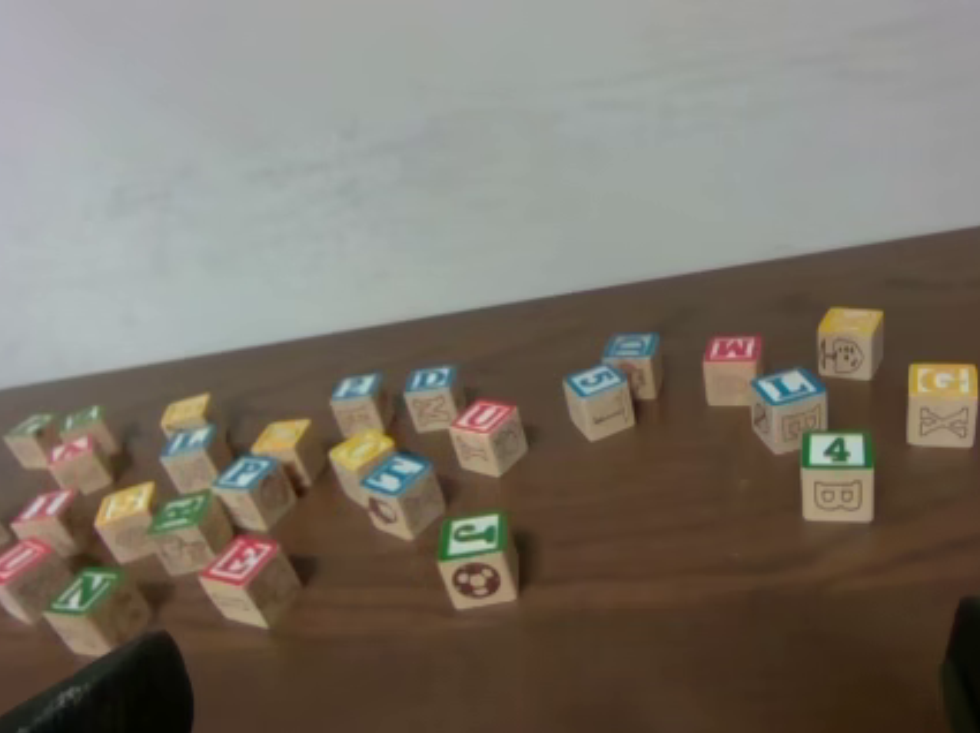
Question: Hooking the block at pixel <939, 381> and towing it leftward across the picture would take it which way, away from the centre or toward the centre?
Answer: toward the centre

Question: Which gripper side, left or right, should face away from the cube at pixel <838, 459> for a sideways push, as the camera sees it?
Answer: left

